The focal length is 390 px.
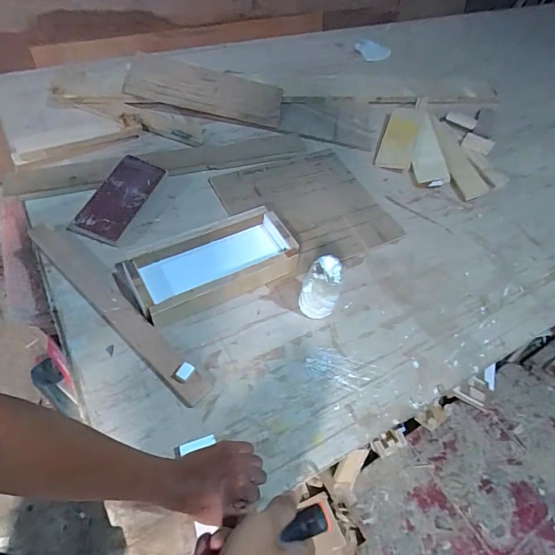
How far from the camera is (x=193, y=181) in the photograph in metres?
0.831

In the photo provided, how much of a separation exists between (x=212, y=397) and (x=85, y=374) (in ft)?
0.626

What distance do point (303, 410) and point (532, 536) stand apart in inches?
35.34

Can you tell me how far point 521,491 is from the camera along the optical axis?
3.571 ft

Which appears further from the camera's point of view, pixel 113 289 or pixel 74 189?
pixel 74 189

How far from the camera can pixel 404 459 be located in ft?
3.640

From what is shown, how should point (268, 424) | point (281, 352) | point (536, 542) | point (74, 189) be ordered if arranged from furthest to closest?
point (536, 542)
point (74, 189)
point (281, 352)
point (268, 424)

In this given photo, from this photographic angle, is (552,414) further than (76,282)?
Yes

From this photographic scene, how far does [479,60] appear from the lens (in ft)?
2.900

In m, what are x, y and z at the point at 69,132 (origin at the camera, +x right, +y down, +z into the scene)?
(-0.440, -0.307, 0.832)

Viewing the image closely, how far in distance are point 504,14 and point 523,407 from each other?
108.4cm

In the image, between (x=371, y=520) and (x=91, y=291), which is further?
(x=371, y=520)

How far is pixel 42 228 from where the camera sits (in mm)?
692

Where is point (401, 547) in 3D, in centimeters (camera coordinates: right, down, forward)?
(31.1, 67.7, 98.5)

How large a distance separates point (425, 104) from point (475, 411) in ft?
2.958

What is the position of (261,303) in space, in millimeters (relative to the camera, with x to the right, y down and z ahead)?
(-28, 45, 683)

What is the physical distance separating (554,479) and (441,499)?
34.4cm

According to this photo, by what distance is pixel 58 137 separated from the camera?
2.681 feet

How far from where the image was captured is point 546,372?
131.6cm

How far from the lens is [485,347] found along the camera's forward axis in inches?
26.55

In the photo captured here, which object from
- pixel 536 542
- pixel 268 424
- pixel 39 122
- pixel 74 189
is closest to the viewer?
pixel 268 424

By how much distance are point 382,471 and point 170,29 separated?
1.596m

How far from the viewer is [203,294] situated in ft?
2.029
